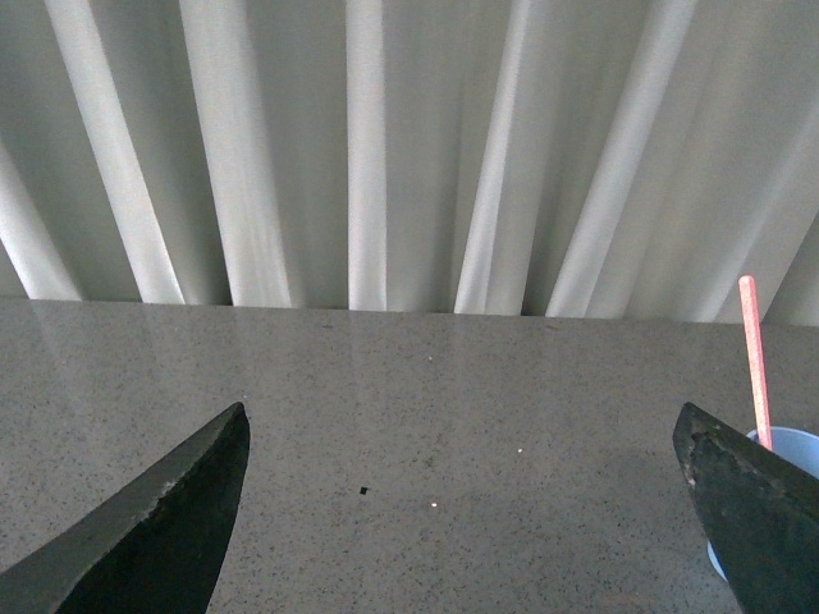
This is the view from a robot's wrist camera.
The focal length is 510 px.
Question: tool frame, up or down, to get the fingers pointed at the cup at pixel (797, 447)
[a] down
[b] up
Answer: [a] down

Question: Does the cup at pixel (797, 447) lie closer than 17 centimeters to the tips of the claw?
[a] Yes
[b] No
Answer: [b] No

